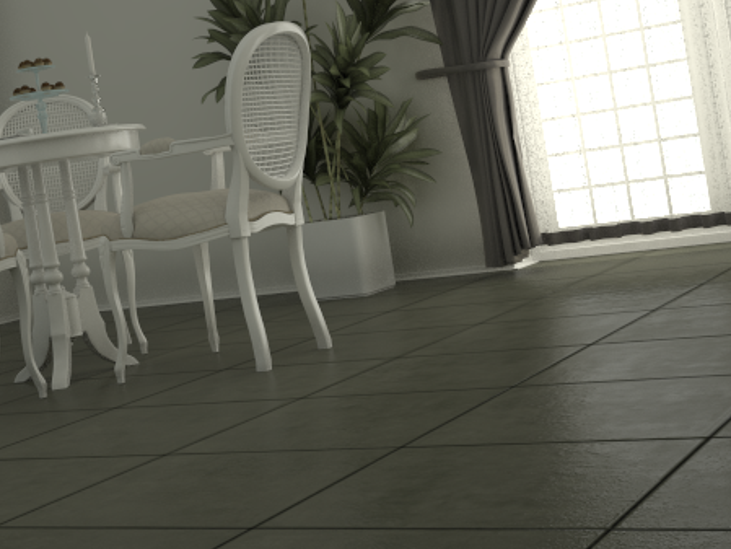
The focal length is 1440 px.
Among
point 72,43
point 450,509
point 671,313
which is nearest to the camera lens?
point 450,509

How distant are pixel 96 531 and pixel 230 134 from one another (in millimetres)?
1968

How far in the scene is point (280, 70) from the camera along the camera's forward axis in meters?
4.52

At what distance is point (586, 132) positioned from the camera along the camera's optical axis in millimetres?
6452

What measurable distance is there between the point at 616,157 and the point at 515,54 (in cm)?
65

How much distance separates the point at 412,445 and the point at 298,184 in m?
1.88

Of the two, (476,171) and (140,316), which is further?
(140,316)

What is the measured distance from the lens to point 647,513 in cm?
223

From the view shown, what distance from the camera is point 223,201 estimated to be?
4.50m

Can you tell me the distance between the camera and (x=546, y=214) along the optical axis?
6528 millimetres

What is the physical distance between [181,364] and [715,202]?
258 cm

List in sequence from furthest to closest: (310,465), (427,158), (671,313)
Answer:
(427,158) → (671,313) → (310,465)

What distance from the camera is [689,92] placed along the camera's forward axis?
6185 mm

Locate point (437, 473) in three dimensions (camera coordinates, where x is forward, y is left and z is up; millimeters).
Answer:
(2692, -127, -359)

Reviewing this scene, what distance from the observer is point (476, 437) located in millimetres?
2972

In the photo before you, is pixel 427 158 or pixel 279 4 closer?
pixel 279 4

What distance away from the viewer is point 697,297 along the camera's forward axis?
4.74 m

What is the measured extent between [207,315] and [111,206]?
9.37 ft

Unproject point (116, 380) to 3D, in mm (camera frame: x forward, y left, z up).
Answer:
(4698, 816, -347)

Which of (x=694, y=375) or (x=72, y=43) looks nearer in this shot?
(x=694, y=375)

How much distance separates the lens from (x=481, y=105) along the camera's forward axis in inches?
252

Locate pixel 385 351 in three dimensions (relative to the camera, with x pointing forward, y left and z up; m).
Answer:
(4.49, -0.06, -0.23)

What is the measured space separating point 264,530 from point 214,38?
14.4ft
